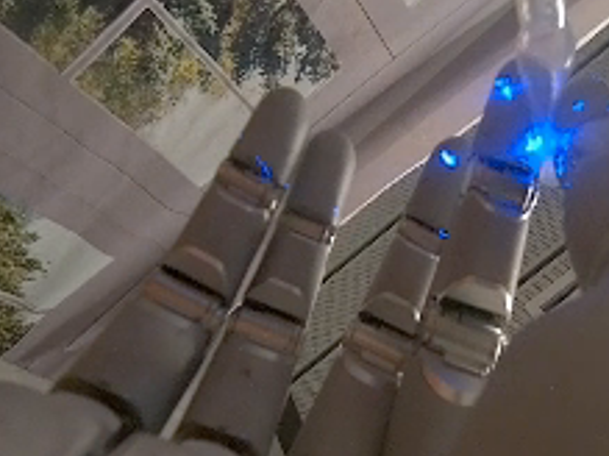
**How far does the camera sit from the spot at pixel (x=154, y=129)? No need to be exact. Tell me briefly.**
In camera coordinates, the spot at pixel (x=154, y=129) has a depth of 0.78 metres.

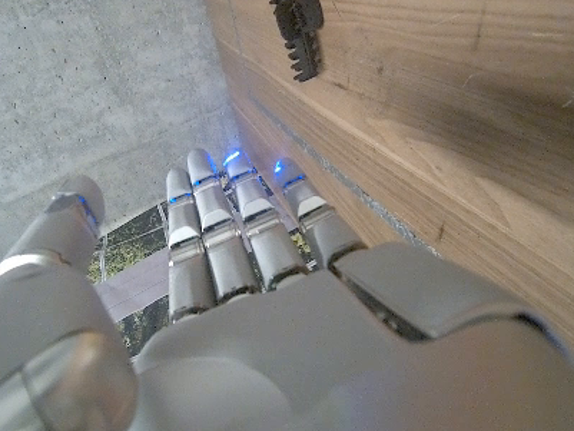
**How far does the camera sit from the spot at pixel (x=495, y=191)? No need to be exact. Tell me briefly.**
In camera coordinates, the spot at pixel (x=495, y=191) has a depth of 0.25 metres.

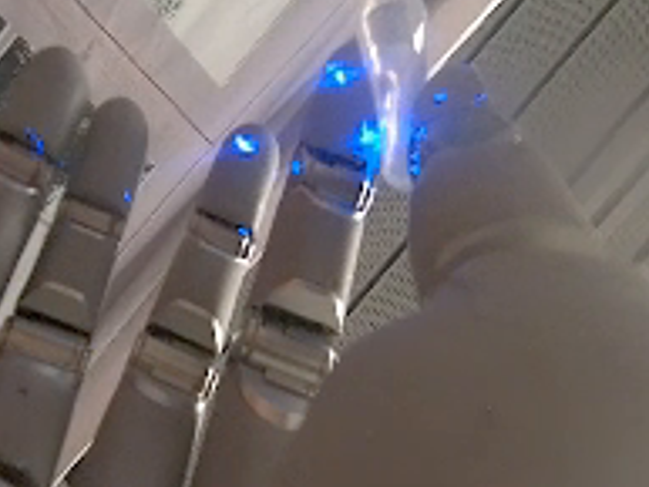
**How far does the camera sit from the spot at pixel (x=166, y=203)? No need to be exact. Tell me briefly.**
In camera coordinates, the spot at pixel (x=166, y=203) has a depth of 0.82 metres.

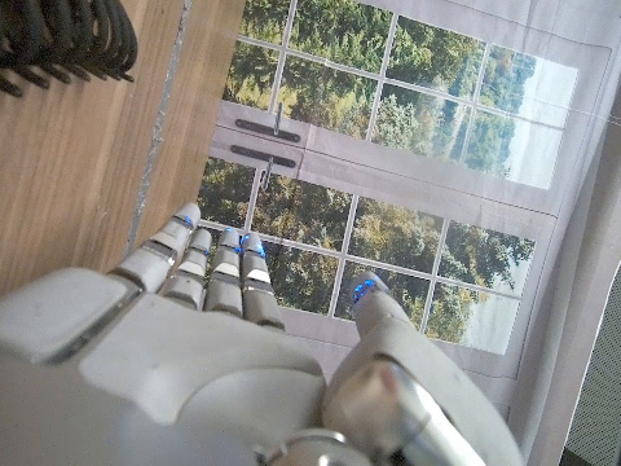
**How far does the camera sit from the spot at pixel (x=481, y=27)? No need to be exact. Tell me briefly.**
In camera coordinates, the spot at pixel (x=481, y=27) has a depth of 0.63 metres.

